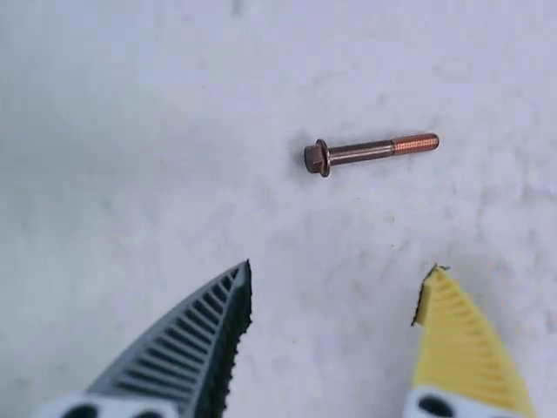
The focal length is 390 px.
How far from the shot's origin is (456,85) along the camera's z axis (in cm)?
21.8

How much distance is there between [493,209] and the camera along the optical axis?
22.1cm

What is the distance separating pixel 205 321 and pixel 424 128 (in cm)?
17.2

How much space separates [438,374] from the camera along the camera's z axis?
0.09m

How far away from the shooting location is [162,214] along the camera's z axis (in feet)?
0.70

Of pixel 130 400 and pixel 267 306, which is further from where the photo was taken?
pixel 267 306

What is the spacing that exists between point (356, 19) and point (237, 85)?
2.96 inches

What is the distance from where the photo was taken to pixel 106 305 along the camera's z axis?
0.21 metres

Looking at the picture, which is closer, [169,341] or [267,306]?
[169,341]

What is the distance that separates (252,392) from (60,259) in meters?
0.13

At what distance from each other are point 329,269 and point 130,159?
0.12 metres

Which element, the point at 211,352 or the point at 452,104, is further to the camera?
the point at 452,104

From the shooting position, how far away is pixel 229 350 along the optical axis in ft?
0.33

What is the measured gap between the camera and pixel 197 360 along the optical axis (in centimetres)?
8.8

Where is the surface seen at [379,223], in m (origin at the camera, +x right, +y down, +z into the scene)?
(0.056, 0.006, 0.221)

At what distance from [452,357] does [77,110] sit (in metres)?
0.21

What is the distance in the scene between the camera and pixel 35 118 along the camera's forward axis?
211mm

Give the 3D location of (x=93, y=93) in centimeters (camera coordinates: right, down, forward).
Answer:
(-10.1, -6.4, 21.4)

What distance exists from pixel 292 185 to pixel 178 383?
0.15 metres

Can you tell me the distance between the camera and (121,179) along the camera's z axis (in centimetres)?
21.2

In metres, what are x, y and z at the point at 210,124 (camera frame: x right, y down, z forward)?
(-0.039, -0.049, 0.218)
